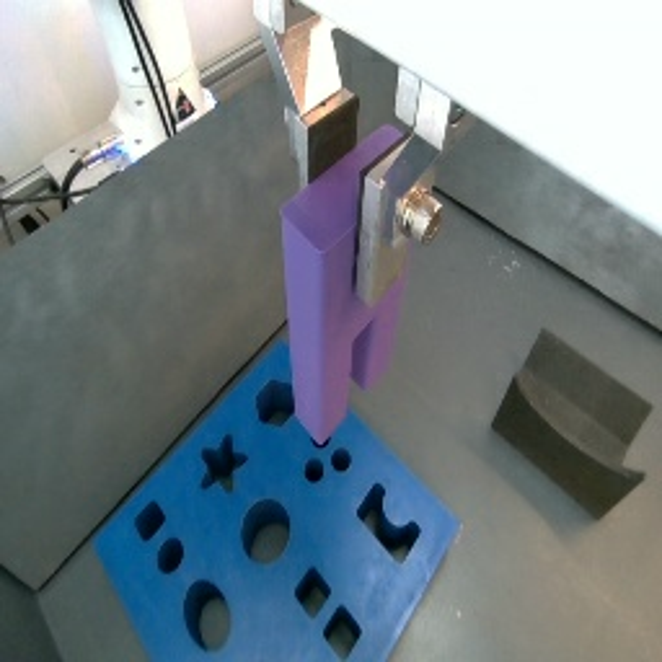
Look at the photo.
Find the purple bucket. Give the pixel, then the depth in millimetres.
I can't find the purple bucket in this picture.

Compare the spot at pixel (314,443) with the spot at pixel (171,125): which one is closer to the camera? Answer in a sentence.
That would be the spot at pixel (314,443).

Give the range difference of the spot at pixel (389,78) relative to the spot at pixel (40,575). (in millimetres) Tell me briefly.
Approximately 233 millimetres.

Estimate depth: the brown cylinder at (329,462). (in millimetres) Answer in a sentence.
The camera can't see the brown cylinder from here.

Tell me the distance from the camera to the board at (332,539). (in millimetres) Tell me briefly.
Close to 348 millimetres.

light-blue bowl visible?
No.

